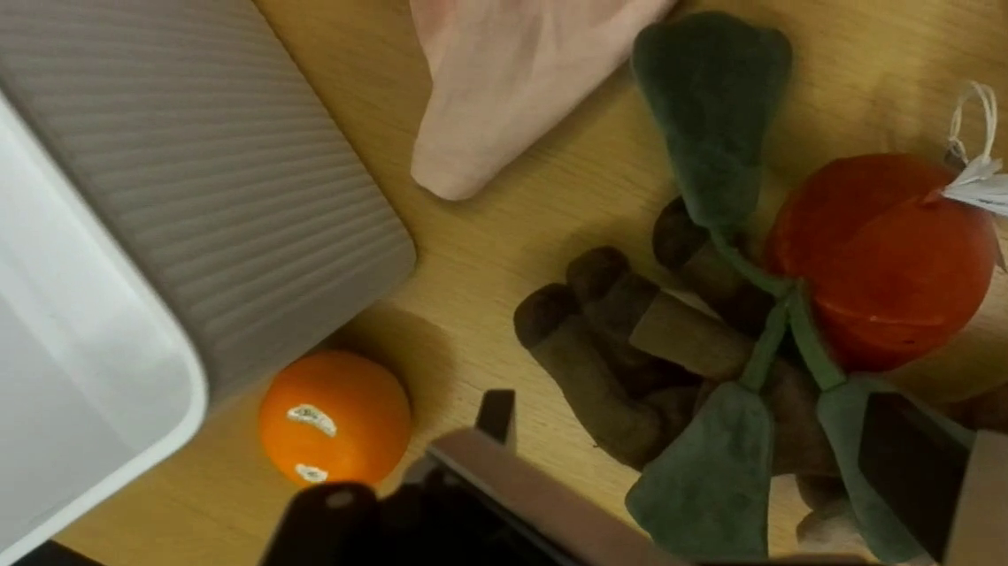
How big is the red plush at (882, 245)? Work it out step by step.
True size ~ 7.3 cm
Edges: (824, 166), (951, 338)
Apparent size = sqrt((951 - 824)**2 + (338 - 166)**2) = 214 px
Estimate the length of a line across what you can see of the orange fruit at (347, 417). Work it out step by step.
True size ~ 7.5 cm
Edges: (257, 419), (412, 417)
Apparent size = sqrt((412 - 257)**2 + (419 - 417)**2) = 155 px
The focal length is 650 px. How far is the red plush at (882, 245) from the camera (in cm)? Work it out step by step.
Depth = focal length * true size / apparent size = 650 * 7.3 / 214 = 22.2 cm
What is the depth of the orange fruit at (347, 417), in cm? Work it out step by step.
Depth = focal length * true size / apparent size = 650 * 7.5 / 155 = 31.5 cm
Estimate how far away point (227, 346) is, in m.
0.196
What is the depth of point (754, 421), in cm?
23.8
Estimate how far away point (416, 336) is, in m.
0.348
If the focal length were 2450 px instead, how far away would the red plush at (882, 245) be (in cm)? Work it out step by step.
Depth = focal length * true size / apparent size = 2450 * 7.3 / 214 = 83.6 cm
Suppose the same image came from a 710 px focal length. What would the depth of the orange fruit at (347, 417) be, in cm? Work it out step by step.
Depth = focal length * true size / apparent size = 710 * 7.5 / 155 = 34.4 cm
